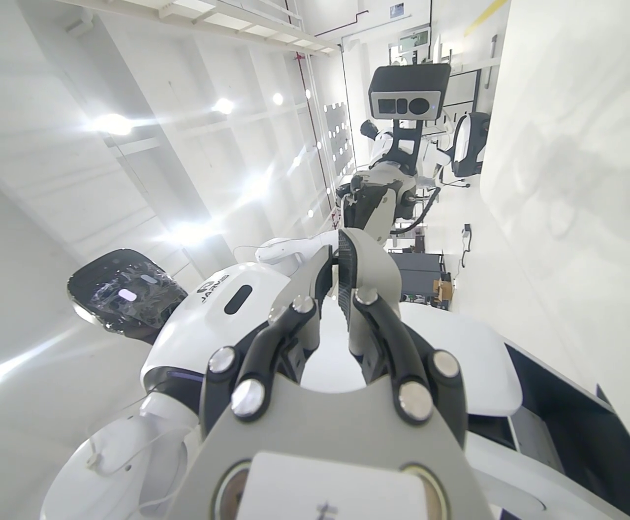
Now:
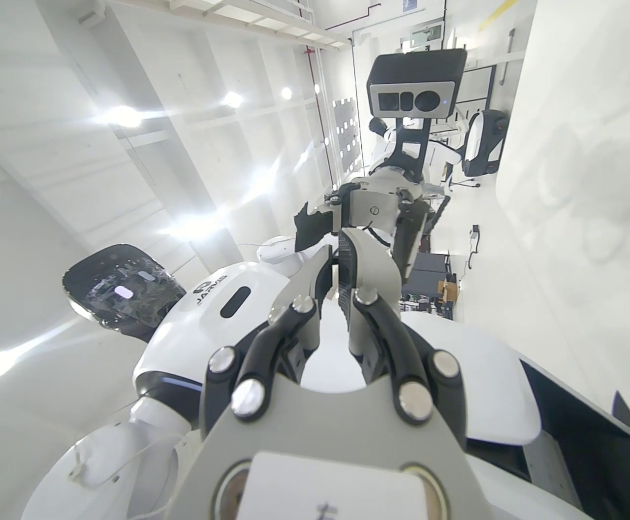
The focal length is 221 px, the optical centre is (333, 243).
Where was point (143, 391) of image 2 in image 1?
[152, 386]
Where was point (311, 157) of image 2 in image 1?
[304, 161]
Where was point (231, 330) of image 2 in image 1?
[235, 326]
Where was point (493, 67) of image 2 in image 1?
[478, 71]
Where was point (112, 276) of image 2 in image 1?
[115, 280]
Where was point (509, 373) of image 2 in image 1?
[494, 356]
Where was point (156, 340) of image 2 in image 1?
[161, 339]
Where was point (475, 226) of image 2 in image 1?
[467, 225]
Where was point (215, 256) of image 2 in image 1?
[209, 262]
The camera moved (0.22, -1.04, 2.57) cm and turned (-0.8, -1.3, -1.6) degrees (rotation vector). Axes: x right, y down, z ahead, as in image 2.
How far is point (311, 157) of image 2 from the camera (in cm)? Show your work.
In image 1: (304, 161)
Lens distortion: small
Corrected for the turn = (304, 161) rotated by (0.8, 1.3, 1.6) degrees = (311, 157)
Disparity in x = 311 - 311 = 0 px, too small to triangulate
Estimated depth ~ 667.0 cm
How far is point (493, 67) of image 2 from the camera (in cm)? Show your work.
In image 1: (478, 71)
Lens distortion: small
Corrected for the turn = (478, 71) rotated by (0.8, 1.3, 1.6) degrees = (492, 68)
Disparity in x = 492 - 493 = -1 px, too small to triangulate
Estimated depth ~ 262.7 cm
